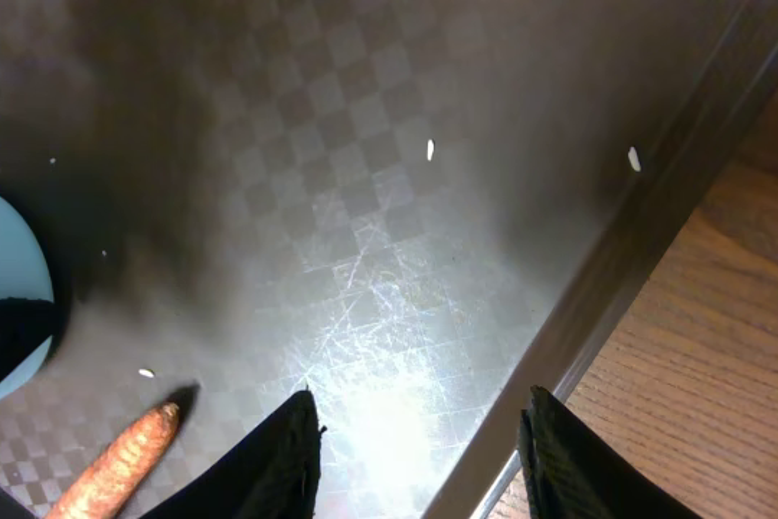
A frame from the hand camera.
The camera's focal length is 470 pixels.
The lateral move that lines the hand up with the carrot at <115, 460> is 13 centimetres left.
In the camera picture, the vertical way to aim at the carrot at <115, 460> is down.
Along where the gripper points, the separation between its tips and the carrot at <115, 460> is 7 centimetres.
